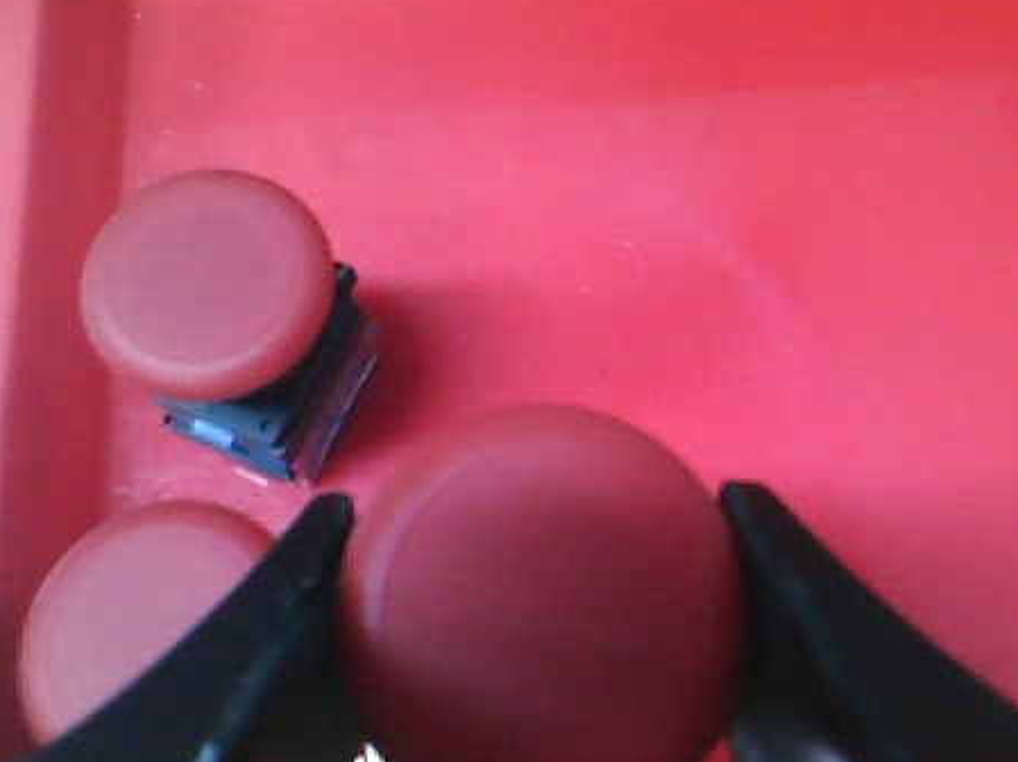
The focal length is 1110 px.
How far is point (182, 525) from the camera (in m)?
0.160
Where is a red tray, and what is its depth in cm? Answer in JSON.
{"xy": [790, 116], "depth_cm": 27.8}
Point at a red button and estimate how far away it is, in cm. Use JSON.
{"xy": [209, 273], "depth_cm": 17.6}
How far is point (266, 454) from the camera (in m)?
0.211
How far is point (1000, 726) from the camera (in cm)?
7.2
